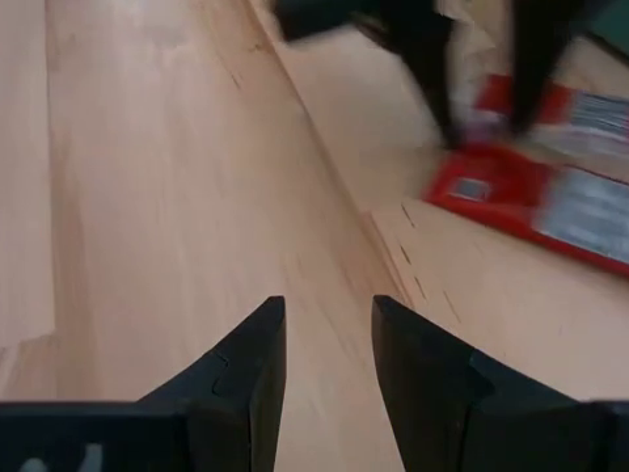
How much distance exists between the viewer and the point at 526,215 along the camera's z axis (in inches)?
7.77

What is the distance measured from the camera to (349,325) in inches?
6.76

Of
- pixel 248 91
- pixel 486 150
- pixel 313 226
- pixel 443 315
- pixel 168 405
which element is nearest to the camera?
pixel 168 405

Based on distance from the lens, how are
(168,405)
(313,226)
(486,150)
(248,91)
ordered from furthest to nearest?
1. (248,91)
2. (486,150)
3. (313,226)
4. (168,405)

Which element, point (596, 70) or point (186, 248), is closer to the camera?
point (186, 248)

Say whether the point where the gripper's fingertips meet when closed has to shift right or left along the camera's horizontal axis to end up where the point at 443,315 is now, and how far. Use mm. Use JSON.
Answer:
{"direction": "right", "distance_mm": 47}

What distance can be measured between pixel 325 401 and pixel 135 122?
178mm

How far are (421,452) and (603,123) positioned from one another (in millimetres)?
220

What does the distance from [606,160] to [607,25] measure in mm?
103

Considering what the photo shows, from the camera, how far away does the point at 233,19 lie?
0.943 ft

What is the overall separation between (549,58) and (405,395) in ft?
0.563

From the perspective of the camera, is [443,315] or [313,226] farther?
[313,226]

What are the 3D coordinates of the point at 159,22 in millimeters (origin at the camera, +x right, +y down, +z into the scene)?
(-106, -145, 283)

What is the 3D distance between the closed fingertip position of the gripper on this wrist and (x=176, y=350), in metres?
0.083

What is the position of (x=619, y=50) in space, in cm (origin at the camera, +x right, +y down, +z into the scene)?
(18.4, -11.2, 26.6)

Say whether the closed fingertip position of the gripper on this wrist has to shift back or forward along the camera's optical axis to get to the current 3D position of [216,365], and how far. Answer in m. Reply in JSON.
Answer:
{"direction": "back", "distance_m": 0.042}

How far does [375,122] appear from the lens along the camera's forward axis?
0.236 meters

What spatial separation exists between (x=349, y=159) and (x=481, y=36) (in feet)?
0.461

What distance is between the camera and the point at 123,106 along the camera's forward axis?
0.237 meters

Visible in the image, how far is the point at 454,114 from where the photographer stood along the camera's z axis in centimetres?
20.9

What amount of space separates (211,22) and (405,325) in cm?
27.0

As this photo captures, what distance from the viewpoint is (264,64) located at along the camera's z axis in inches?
10.29

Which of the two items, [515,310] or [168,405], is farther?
[515,310]

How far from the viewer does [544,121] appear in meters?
0.230

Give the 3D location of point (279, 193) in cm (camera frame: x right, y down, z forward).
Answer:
(-1.7, -2.1, 20.7)

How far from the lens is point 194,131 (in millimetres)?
228

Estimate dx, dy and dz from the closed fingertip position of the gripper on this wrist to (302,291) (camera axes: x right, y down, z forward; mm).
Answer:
(-10, 4, 69)
